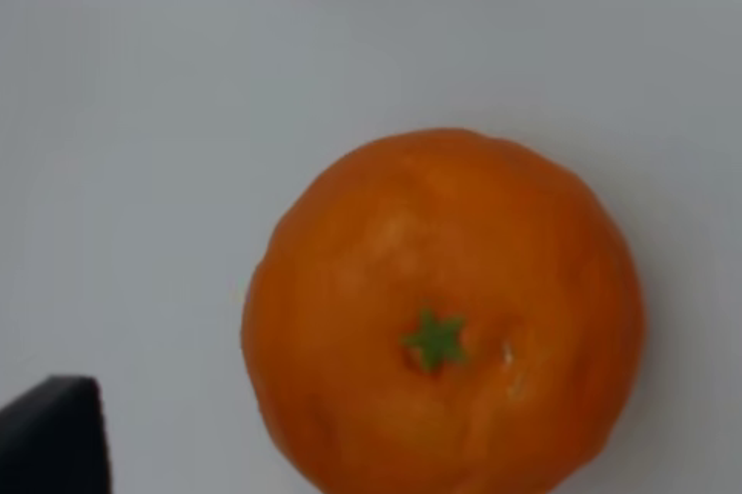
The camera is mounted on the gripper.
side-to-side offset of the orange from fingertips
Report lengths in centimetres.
left 0.4 cm
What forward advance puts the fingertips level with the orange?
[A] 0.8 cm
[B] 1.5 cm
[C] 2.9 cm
[C] 2.9 cm
